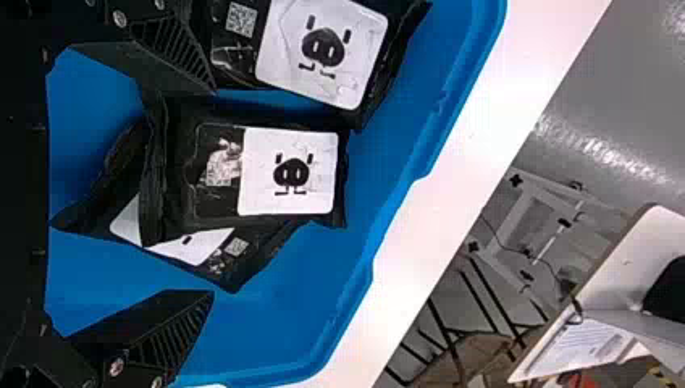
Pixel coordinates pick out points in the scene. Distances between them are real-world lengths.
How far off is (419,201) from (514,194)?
64.07 inches

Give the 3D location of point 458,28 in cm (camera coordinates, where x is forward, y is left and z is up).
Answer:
(20.2, -6.7, 9.6)

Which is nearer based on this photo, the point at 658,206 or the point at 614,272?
the point at 658,206

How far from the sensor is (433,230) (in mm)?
390

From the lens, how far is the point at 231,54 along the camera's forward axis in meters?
0.190

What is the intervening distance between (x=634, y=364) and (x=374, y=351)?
7368 millimetres

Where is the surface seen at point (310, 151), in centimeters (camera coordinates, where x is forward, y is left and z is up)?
(22.5, 2.1, 2.7)

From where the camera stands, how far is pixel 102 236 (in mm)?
218

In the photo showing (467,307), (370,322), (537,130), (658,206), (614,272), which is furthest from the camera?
(467,307)

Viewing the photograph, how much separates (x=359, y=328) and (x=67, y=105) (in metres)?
0.368

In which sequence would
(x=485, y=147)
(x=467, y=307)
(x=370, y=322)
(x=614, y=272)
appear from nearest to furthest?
(x=485, y=147), (x=370, y=322), (x=614, y=272), (x=467, y=307)

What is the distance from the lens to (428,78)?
21.6cm

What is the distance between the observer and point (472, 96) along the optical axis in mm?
315

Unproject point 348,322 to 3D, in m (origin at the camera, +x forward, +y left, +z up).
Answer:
(0.278, -0.004, -0.103)

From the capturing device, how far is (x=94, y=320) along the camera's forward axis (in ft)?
0.829

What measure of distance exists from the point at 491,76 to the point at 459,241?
0.645 ft

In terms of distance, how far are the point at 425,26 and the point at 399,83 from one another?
3.7 centimetres

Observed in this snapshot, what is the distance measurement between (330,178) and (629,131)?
2.387m

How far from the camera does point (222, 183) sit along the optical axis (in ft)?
0.661

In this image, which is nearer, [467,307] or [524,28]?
[524,28]

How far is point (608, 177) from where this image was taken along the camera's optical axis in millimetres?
2121

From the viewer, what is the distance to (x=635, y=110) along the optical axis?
1882 millimetres
